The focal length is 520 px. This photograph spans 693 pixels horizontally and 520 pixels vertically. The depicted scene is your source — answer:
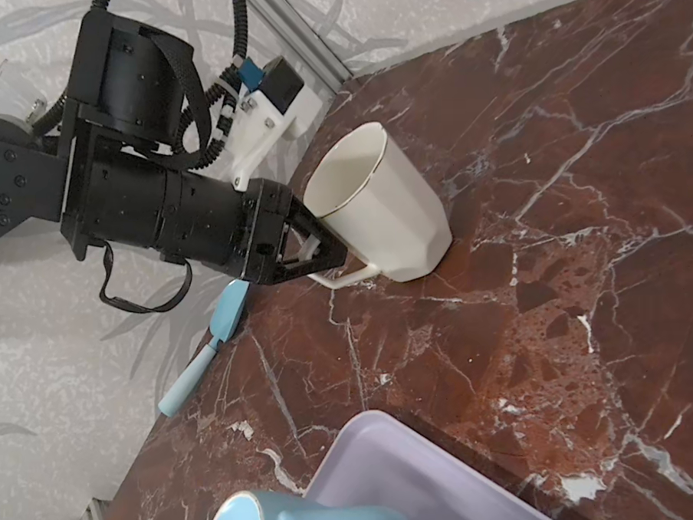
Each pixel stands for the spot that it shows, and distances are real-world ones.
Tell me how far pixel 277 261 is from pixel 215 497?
0.285 metres

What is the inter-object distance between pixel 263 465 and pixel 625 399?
1.022 feet

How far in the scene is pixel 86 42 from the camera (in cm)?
30.4

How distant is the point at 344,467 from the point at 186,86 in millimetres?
287

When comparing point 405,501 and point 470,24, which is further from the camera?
point 470,24

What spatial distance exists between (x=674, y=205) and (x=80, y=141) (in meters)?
0.361

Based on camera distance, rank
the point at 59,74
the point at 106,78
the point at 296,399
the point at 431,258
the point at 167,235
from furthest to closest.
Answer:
the point at 59,74 → the point at 296,399 → the point at 431,258 → the point at 167,235 → the point at 106,78

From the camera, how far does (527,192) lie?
449 mm

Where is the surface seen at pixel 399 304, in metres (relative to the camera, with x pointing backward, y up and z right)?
(-0.479, -0.040, 0.043)

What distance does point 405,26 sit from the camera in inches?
28.96

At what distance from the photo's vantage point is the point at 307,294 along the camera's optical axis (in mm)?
590

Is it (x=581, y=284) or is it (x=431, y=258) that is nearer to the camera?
(x=581, y=284)

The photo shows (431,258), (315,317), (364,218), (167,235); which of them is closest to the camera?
(167,235)

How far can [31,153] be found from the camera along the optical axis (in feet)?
0.920

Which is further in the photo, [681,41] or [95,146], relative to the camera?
[681,41]

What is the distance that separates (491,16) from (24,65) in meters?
0.558

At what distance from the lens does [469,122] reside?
0.551 m

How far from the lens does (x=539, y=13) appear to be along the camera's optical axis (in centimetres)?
57.4

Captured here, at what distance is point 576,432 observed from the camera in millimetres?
316

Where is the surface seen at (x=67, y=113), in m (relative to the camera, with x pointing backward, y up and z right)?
(-0.302, 0.082, -0.169)

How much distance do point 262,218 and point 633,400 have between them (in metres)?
0.237

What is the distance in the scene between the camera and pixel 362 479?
390 millimetres

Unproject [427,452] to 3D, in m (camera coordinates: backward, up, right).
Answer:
(-0.364, -0.128, 0.054)
